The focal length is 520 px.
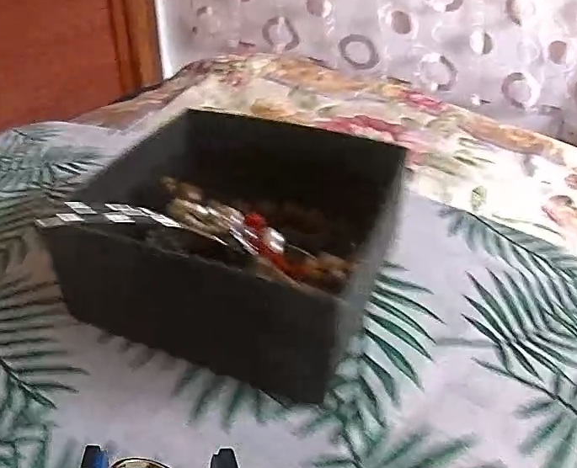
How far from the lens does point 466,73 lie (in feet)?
6.203

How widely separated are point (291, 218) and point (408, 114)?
42.10 inches

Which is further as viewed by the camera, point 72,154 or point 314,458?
point 72,154

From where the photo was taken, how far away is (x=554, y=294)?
0.859ft

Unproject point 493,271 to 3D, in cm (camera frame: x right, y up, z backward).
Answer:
(11.5, -1.6, -27.4)

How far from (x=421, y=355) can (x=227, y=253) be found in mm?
95

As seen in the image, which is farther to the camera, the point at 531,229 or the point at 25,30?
the point at 25,30

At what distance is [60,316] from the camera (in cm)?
22.7

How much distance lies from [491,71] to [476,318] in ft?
6.175

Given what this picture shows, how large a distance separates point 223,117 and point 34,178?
0.539 ft

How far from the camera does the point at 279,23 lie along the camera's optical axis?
2.074 meters

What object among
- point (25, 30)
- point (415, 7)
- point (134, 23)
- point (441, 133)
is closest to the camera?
point (25, 30)

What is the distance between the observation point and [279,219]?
28.3 cm

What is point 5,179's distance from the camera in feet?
1.143

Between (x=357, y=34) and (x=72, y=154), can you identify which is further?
(x=357, y=34)

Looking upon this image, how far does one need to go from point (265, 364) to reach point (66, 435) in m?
0.081

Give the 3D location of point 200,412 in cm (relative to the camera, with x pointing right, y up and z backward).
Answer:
(-3.3, -6.8, -18.7)

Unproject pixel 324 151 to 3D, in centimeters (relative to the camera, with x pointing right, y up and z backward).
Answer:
(2.0, 4.3, -26.8)

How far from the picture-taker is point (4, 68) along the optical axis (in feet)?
3.090

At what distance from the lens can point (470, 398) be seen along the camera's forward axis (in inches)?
7.92

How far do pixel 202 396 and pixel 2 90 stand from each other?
101.4 cm

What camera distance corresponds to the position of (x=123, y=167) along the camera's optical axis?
0.781ft

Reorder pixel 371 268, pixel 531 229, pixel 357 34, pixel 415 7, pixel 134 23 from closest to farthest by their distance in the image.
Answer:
pixel 371 268, pixel 531 229, pixel 134 23, pixel 415 7, pixel 357 34
